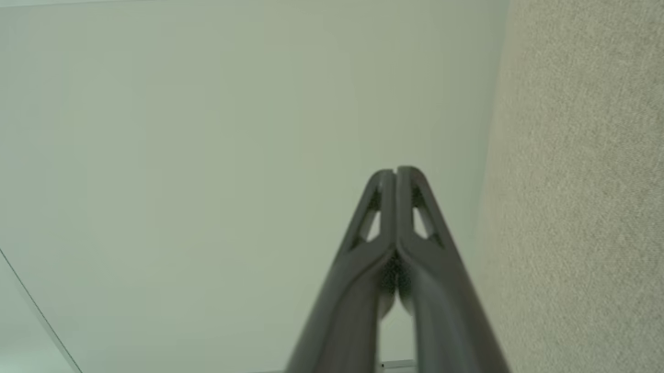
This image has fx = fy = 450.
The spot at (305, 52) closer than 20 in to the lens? No
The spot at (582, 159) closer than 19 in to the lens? Yes
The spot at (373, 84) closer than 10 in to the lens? No
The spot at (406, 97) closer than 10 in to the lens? No
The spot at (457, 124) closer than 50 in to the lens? Yes
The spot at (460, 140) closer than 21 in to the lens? No
